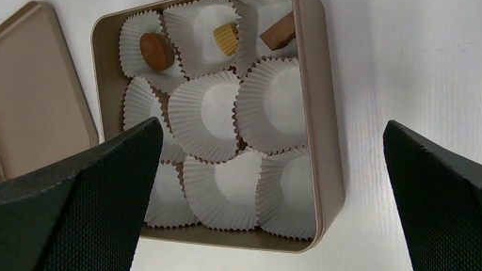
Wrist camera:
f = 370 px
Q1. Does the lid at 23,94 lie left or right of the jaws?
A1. left

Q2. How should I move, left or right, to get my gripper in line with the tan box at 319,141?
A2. right

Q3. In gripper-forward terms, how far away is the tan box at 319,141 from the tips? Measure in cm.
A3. around 4.6 centimetres

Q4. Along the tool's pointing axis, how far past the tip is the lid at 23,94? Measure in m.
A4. around 0.187 metres

